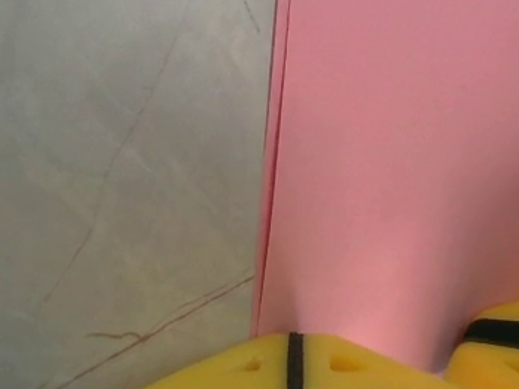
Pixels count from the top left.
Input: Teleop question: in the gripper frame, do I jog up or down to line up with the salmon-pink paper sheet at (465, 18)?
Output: You'd move up.
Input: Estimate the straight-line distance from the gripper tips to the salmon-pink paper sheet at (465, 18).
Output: It's 0.064m.
